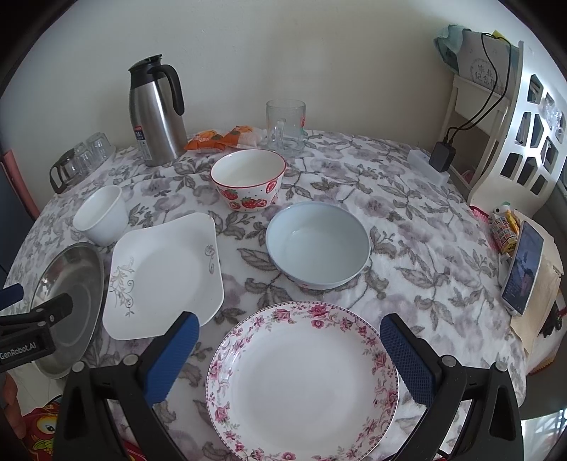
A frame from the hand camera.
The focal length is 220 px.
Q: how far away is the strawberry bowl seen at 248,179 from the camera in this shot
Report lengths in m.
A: 0.375
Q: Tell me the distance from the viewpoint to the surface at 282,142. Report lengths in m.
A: 0.400
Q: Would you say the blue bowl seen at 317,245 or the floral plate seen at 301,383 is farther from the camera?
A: blue bowl
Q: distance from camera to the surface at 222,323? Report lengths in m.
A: 0.224
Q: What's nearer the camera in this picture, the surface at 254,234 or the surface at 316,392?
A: surface at 316,392
